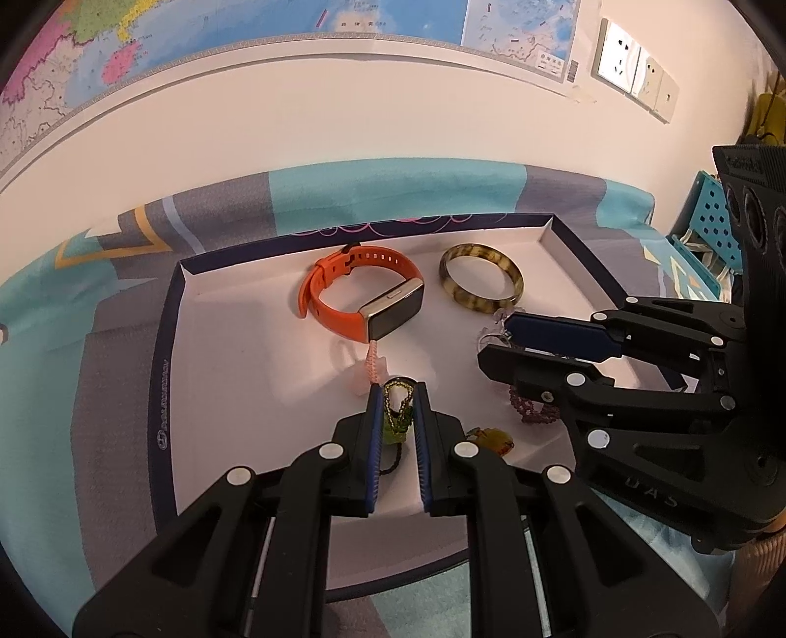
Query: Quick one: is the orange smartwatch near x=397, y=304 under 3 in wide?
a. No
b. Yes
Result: b
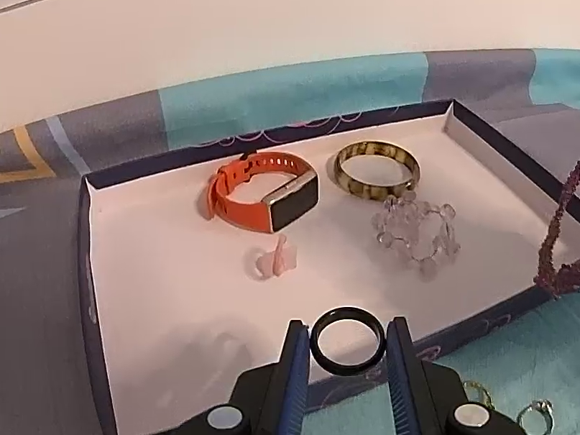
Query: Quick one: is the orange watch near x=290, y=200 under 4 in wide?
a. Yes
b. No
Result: a
